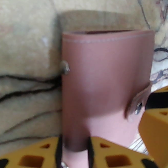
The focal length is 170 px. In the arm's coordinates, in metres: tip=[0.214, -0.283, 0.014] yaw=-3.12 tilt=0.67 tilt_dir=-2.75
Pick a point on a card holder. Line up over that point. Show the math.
Card holder: pixel (106, 76)
Spot straight below the gripper: (66, 137)
Error right in the image ~ 0.016 m
Error up in the image ~ 0.039 m
Image right, in the arm's axes = (cos(yaw), sin(yaw)) = (cos(-3.12), sin(-3.12)) = (-1.000, -0.022)
Image up, in the arm's axes = (-sin(yaw), cos(yaw)) = (0.022, -1.000)
Move = error right * image right + error up * image up = 0.016 * (-1.000, -0.022) + 0.039 * (0.022, -1.000) = (-0.015, -0.039) m
New position = tip + move = (0.214, -0.283) + (-0.015, -0.039) = (0.199, -0.322) m
Length of the move = sqrt((-0.015)**2 + (-0.039)**2) = 0.042 m
Lined up to begin with (within 0.02 m)? 0.042 >= 0.02, so no
